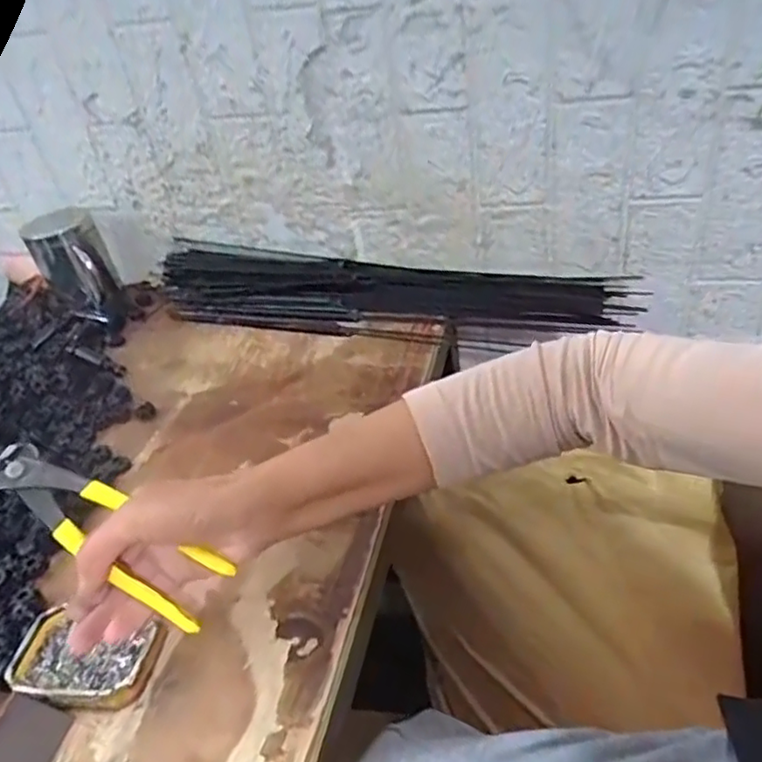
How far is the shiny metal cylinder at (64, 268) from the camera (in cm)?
74.3
